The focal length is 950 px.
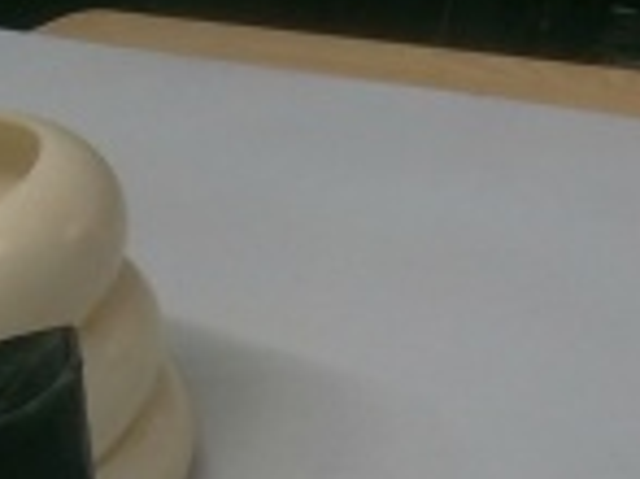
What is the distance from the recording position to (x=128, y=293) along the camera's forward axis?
22.9cm

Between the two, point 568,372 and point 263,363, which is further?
point 263,363

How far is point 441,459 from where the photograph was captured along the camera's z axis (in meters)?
0.25

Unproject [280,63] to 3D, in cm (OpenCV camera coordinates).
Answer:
(-2.1, -10.4, 58.6)

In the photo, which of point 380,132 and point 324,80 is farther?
point 324,80

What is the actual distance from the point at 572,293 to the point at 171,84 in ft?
0.97

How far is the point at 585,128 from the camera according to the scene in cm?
41.0

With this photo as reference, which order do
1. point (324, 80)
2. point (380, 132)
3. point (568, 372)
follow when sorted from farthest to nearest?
point (324, 80)
point (380, 132)
point (568, 372)

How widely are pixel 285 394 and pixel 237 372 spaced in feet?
0.07

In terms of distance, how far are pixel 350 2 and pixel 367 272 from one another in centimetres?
137.7

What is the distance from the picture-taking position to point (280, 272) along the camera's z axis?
0.35m

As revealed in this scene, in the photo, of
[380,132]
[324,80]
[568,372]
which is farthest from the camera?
[324,80]

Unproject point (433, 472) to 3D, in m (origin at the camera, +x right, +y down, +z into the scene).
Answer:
(0.031, 0.062, 0.248)

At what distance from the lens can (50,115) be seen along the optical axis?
0.52 m

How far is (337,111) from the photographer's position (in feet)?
1.53

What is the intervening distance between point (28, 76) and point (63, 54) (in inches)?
1.41

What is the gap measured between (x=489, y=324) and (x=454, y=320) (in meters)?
0.01

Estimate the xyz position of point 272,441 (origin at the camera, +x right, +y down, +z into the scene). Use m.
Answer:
(-0.013, 0.058, 0.271)

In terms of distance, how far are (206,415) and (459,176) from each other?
6.31 inches

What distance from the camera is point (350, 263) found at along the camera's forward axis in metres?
0.34

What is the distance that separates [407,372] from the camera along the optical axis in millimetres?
287

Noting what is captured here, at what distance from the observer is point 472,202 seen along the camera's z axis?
37.1cm

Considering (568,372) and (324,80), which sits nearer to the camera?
(568,372)
